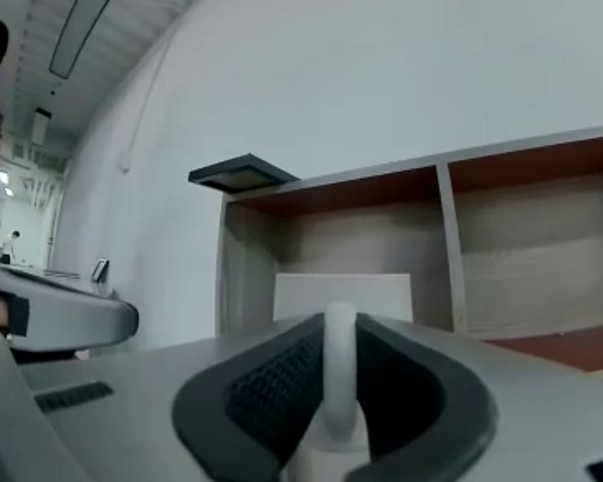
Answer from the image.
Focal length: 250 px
How far are the white handle at (339, 390) and the shelf at (565, 258) from each other? [centimetres]
32 cm
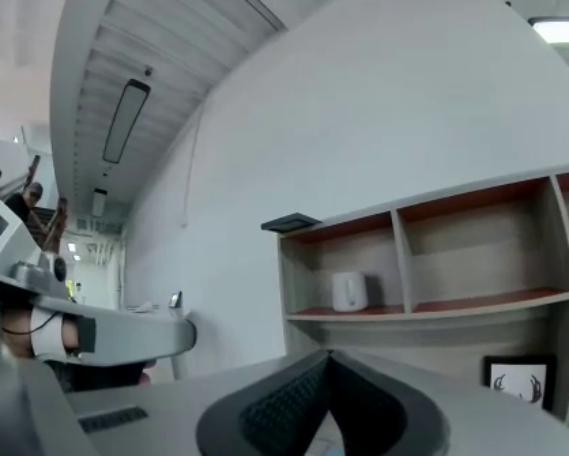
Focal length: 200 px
How far are the point at (161, 188) and the point at (369, 321) from each other? [centimetres]
236 cm
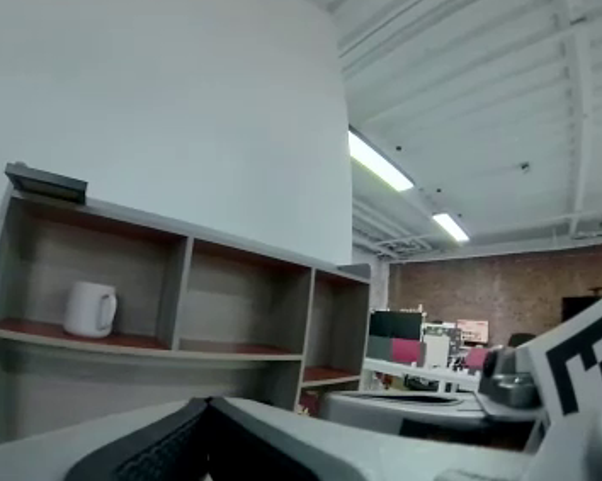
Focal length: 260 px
How far are the point at (284, 201) and the cup at (89, 308) from each other? [centimetres]
59 cm
